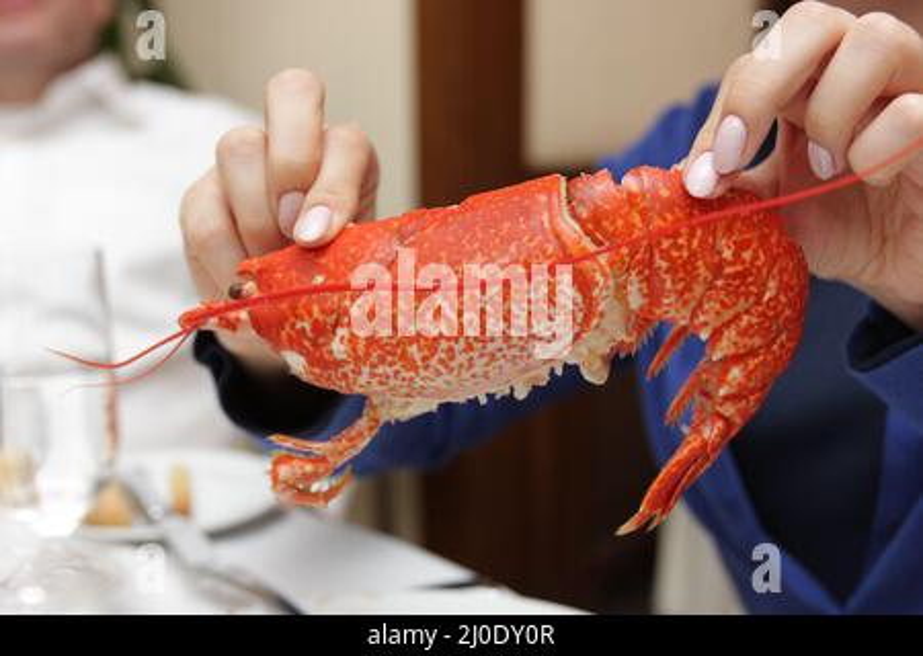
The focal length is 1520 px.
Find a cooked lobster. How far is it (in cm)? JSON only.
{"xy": [581, 285], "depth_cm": 44.4}
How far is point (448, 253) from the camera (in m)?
0.447
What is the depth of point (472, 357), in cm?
45.1
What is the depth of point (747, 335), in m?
0.464
